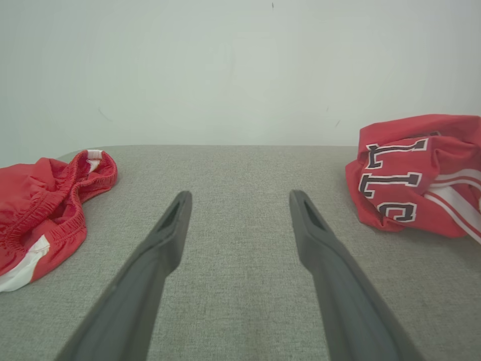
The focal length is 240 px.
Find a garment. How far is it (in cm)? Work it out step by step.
Location: (428, 182)
Edges: (435, 232), (460, 116)
Span in the image = sqrt((460 - 435)^2 + (232 - 116)^2) = 119 px
Physical span: about 11.1 cm
Depth = focal length * physical span / span in the image = 240 * 11.1 / 119 = 22.4 cm
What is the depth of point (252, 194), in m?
0.31
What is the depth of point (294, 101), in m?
0.60
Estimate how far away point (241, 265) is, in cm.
22.3
